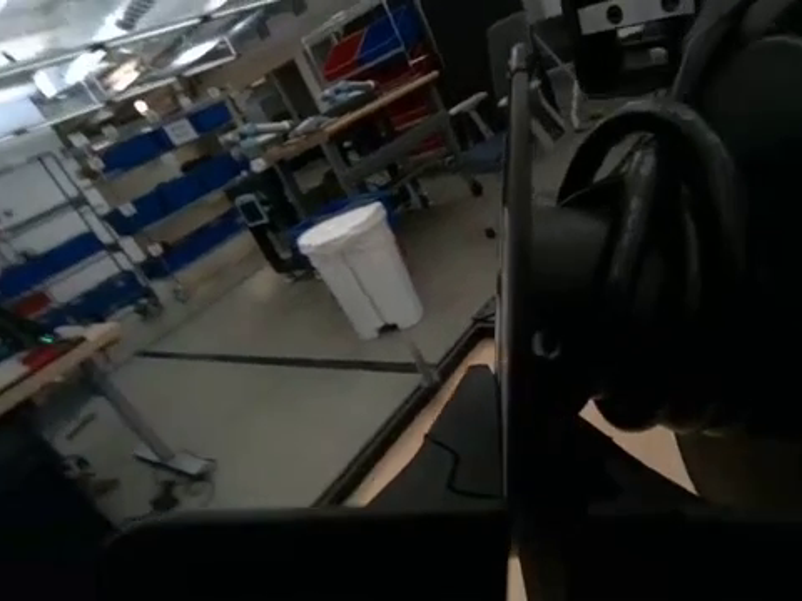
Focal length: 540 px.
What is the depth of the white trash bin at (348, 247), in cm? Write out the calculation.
True size ≈ 38.3 cm
Edge pixels: (330, 287), (402, 260)
Apparent size = √((402 − 330)² + (287 − 260)²) = 77 px
Depth = focal length × true size / apparent size = 540 × 38.3 / 77 = 268.6 cm
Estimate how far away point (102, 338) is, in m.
2.054
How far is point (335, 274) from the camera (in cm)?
265.9
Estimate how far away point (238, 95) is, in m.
5.298
